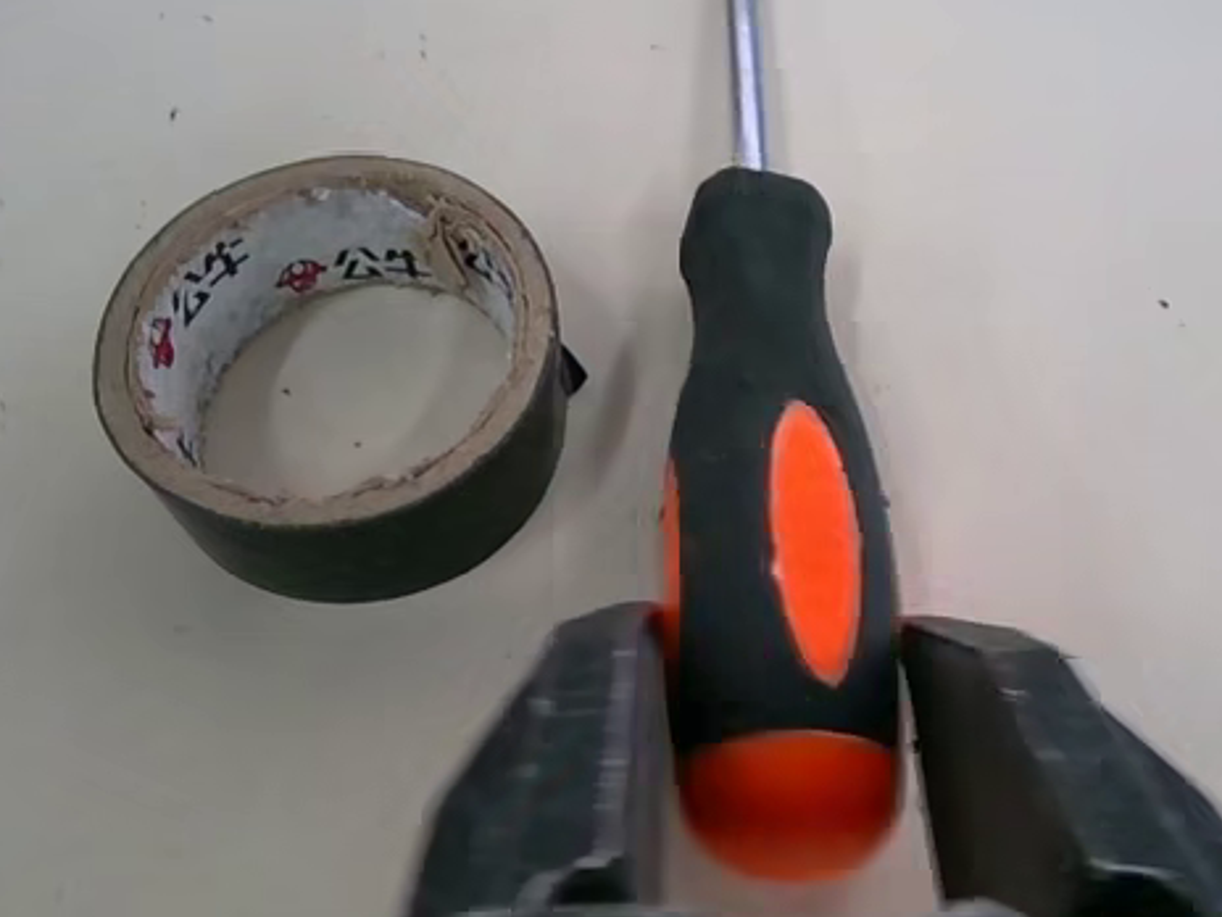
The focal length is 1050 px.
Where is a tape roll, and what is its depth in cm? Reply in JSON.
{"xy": [333, 372], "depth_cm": 13.4}
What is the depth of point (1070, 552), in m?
0.13
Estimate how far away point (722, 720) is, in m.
0.10
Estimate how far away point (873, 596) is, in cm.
10.5
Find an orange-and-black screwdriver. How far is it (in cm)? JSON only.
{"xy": [770, 554], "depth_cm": 10.3}
